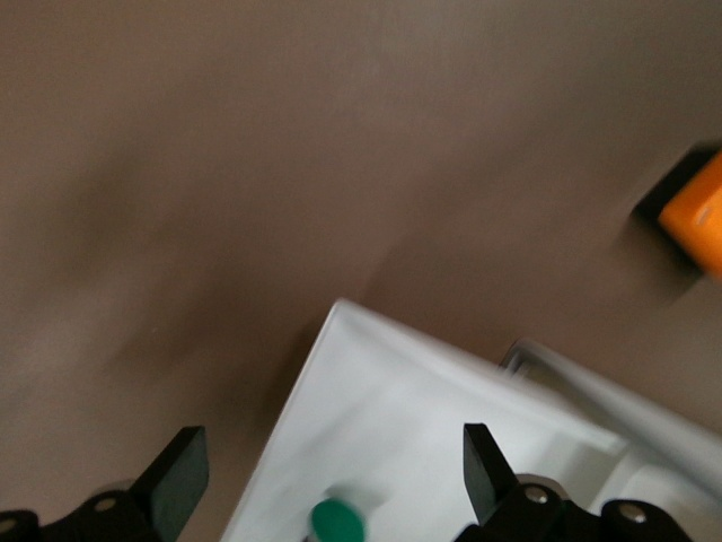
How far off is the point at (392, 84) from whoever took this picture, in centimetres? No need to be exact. 32 centimetres
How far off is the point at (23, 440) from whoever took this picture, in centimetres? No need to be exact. 35 centimetres
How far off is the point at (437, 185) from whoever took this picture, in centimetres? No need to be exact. 34 centimetres
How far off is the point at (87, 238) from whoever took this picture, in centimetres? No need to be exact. 32 centimetres
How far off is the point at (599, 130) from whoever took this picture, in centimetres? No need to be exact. 33 centimetres
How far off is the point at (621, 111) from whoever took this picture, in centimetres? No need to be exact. 33 centimetres
